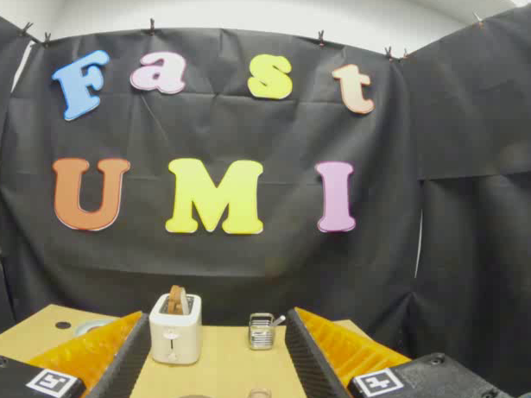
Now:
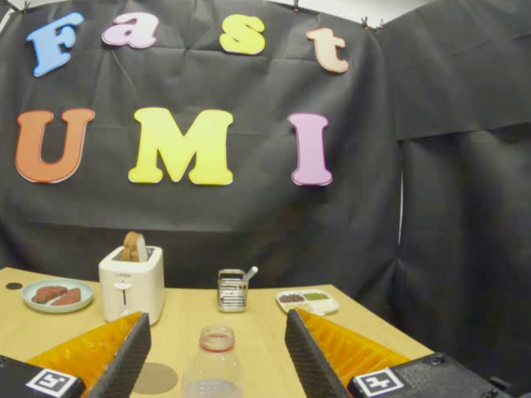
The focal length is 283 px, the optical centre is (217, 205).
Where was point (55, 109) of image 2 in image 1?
[90, 157]
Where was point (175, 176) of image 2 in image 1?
[210, 226]
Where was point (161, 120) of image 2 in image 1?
[195, 172]
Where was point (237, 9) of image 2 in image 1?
[263, 48]
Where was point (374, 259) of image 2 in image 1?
[390, 293]
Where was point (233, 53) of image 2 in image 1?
[261, 98]
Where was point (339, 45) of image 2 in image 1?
[365, 82]
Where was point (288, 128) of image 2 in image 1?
[315, 176]
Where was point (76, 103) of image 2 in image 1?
[110, 151]
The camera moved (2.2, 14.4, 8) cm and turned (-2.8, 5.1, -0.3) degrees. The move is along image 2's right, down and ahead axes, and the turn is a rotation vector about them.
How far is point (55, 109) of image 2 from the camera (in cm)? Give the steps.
In image 1: (90, 157)
Lens distortion: too large to triangulate
Depth: about 89.1 cm
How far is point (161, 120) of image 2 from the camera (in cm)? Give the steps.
In image 1: (195, 172)
Lens distortion: too large to triangulate
Depth: about 92.6 cm
